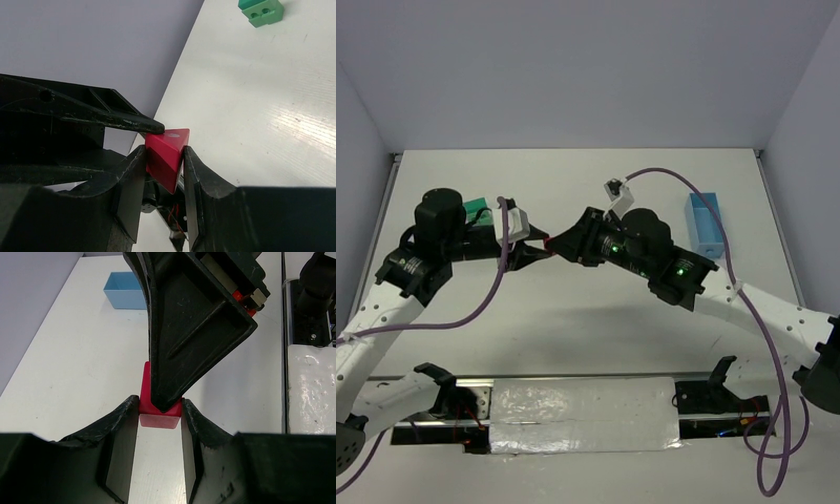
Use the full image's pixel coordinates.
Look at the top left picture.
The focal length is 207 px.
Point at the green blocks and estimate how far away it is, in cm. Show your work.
Position in the image: (261, 10)
Edges: (243, 14), (283, 14)
Size in pixels = 283 − 243 = 40 px
Real size ≈ 7.8 cm
Distance = focal length × real size ÷ size in pixels = 207 × 7.8 ÷ 40 = 40.4 cm
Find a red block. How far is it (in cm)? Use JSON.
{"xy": [167, 149], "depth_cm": 13.4}
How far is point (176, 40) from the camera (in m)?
0.69
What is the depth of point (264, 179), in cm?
37.2
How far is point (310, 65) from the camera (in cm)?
35.5
